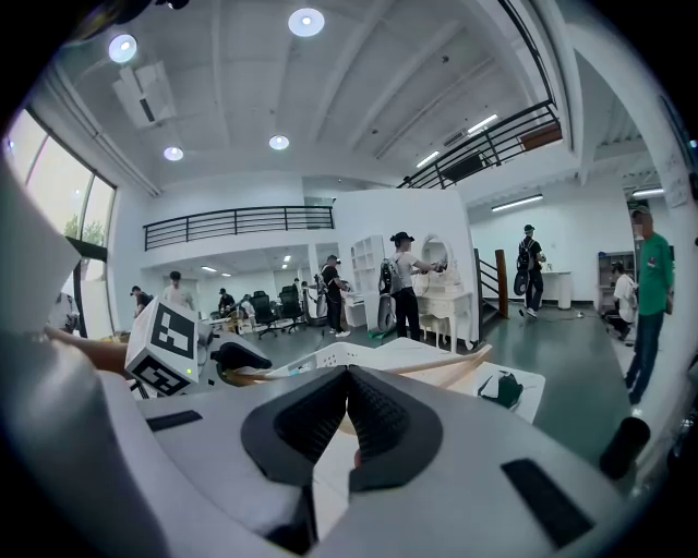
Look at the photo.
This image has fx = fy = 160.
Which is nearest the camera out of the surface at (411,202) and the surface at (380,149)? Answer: The surface at (411,202)
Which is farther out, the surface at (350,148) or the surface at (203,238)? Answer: The surface at (350,148)
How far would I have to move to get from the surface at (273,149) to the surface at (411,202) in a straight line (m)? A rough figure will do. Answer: 4.7 m
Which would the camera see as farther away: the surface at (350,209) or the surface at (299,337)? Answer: The surface at (350,209)
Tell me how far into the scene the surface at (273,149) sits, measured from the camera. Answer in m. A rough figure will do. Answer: 3.9 m
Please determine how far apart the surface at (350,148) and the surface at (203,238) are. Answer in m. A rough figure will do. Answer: 5.4 m
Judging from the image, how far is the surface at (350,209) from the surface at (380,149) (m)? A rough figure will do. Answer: 3.6 m
